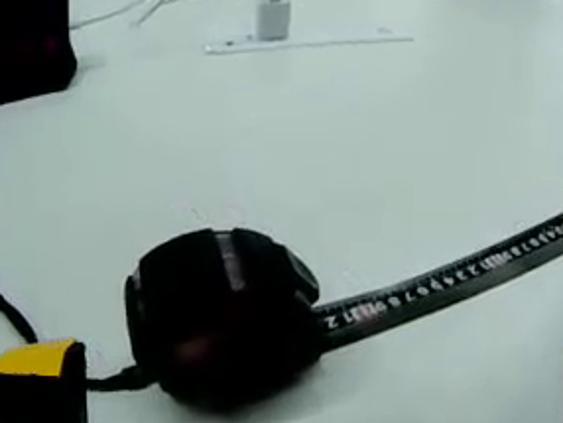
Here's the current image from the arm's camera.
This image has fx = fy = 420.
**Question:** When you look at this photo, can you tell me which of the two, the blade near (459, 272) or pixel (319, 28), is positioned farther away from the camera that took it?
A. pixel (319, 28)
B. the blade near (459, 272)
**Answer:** A

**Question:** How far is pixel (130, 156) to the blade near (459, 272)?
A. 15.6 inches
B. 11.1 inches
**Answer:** B

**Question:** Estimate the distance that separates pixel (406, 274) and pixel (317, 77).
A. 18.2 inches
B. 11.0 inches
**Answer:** B

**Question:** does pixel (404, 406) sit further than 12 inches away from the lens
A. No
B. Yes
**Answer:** A

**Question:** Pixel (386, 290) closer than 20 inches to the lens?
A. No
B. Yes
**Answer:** B

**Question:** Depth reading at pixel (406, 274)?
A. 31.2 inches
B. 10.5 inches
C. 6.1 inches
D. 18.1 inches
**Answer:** B

